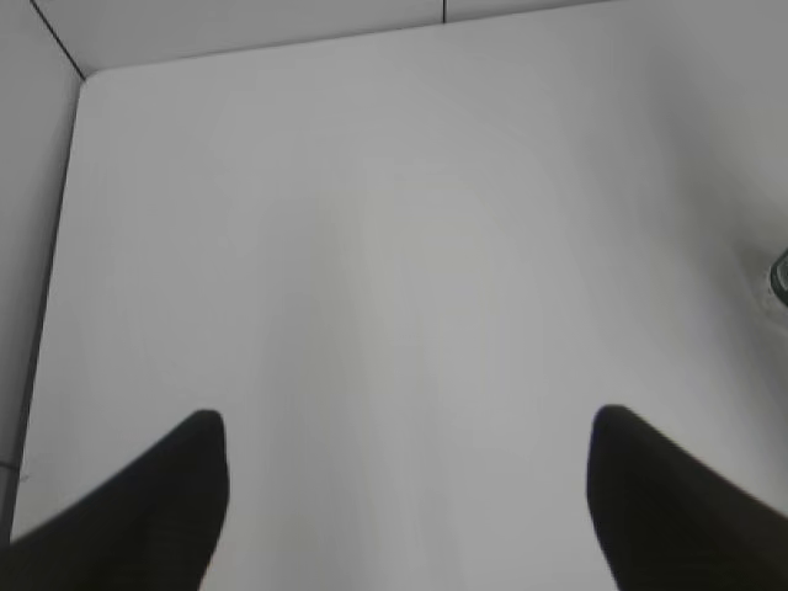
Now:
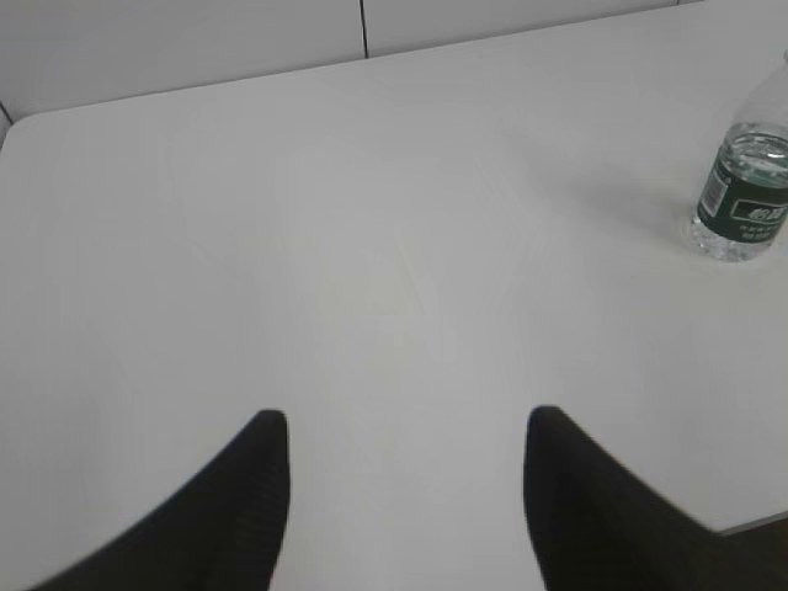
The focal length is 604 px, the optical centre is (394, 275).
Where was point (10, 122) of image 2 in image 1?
[81, 77]
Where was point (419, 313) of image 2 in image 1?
[480, 353]
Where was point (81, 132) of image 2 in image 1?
[152, 97]
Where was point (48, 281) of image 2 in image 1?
[138, 278]
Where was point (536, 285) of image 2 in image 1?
[593, 333]
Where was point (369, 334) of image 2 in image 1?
[433, 370]
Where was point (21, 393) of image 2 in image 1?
[126, 396]
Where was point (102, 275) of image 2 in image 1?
[187, 276]
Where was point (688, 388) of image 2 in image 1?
[721, 463]
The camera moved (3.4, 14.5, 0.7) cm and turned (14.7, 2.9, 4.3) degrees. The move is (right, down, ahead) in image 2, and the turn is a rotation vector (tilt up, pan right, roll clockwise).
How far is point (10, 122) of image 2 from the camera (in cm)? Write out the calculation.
In image 1: (81, 77)
Lens distortion: small
Corrected for the turn = (81, 77) rotated by (-14.7, -2.9, -4.3) degrees = (48, 260)
Shift in y = 260 − 122 = 138 px
Pixels from centre = 260 − 275 = -15 px
Depth = (focal length × move down − pixels from centre × move ahead) ÷ shift = (604 × 14.5 − (-15) × 0.7) ÷ 138 = (8758 − (-10.5)) ÷ 138 = 8768.5 ÷ 138 = 63.5 cm
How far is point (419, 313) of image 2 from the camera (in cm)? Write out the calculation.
In image 1: (480, 353)
Lens distortion: small
Corrected for the turn = (480, 353) rotated by (-14.7, -2.9, -4.3) degrees = (466, 512)
Shift in y = 512 − 313 = 199 px
Pixels from centre = 512 − 275 = 237 px
Depth = (focal length × move down − pixels from centre × move ahead) ÷ shift = (604 × 14.5 − 237 × 0.7) ÷ 199 = (8758 − 165.9) ÷ 199 = 8592.1 ÷ 199 = 43.2 cm
